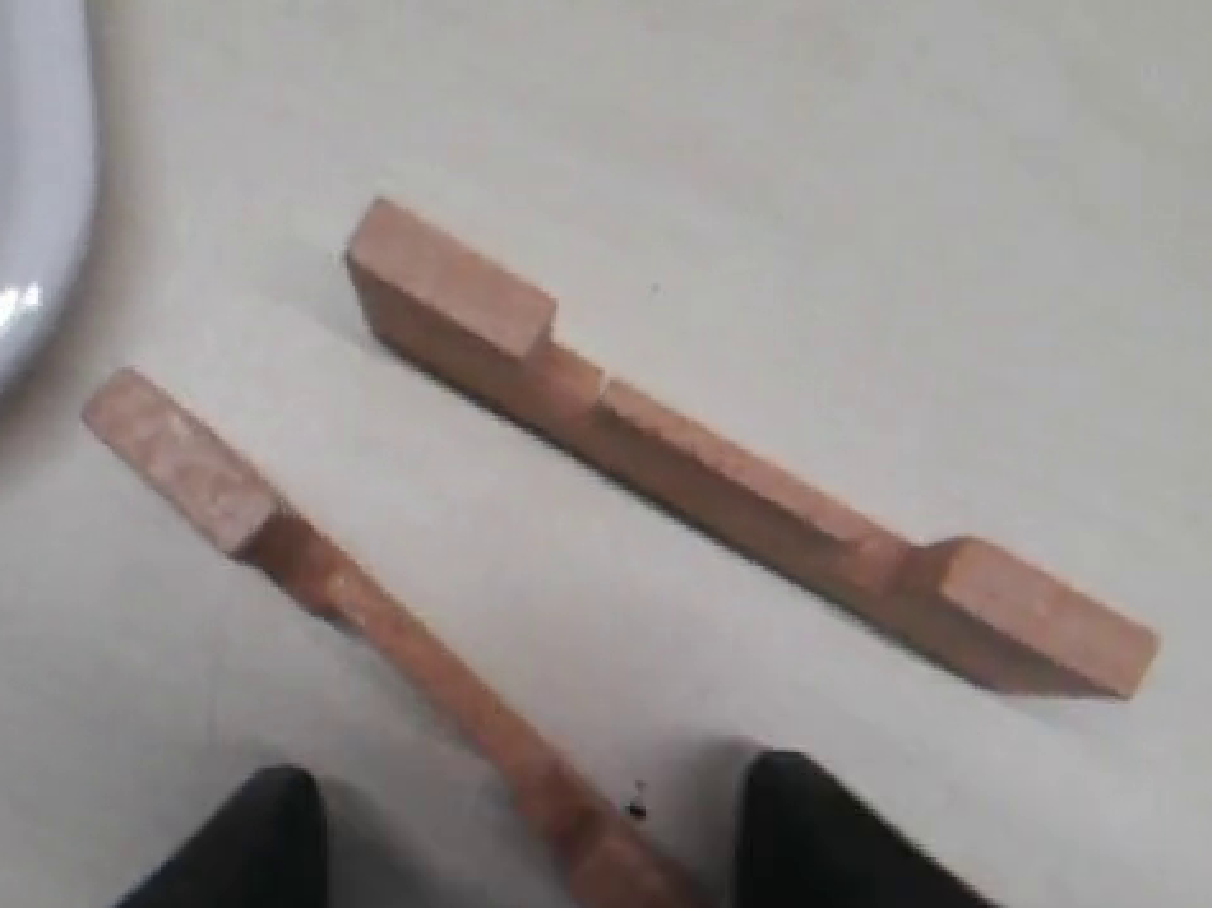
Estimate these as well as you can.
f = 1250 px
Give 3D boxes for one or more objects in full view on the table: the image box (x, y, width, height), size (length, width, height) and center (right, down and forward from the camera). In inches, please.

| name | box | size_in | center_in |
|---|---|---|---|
| brown wooden block | [347, 201, 811, 495] | [2.9, 0.3, 1.1] | [0.4, 0.1, 4.7] |

